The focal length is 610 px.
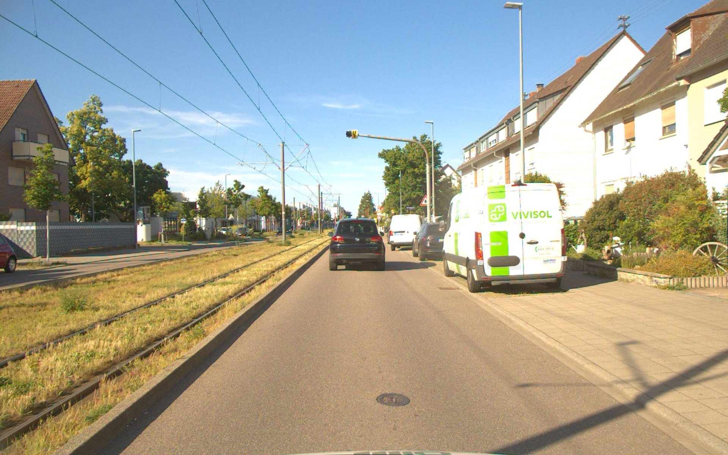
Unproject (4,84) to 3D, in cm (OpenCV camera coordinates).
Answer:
(-2678, -969, 4484)

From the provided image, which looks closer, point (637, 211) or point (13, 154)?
point (637, 211)

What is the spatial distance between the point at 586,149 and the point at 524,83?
758 inches

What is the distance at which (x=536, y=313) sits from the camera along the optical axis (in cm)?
1027

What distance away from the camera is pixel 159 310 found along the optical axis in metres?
11.1

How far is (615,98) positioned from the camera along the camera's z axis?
95.9ft

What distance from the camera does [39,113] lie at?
4560 cm

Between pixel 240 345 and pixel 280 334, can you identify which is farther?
pixel 280 334

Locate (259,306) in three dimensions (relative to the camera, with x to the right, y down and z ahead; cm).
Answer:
(-195, 139, 1085)

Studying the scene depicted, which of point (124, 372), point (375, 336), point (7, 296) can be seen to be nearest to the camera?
point (124, 372)

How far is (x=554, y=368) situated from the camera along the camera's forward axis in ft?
22.0

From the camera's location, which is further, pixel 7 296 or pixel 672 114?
pixel 672 114

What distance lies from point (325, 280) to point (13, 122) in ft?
118

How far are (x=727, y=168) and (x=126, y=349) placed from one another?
19.4 m

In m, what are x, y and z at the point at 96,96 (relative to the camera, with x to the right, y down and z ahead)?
(-28.78, -12.71, 64.39)

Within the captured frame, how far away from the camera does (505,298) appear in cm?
1221

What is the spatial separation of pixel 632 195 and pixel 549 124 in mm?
20794

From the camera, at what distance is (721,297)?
10.8 m

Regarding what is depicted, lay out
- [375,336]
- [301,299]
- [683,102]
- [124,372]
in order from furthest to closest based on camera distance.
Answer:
[683,102], [301,299], [375,336], [124,372]

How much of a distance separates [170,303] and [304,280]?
475 cm

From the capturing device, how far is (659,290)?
12011mm

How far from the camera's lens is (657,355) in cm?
696

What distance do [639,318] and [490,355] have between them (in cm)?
321
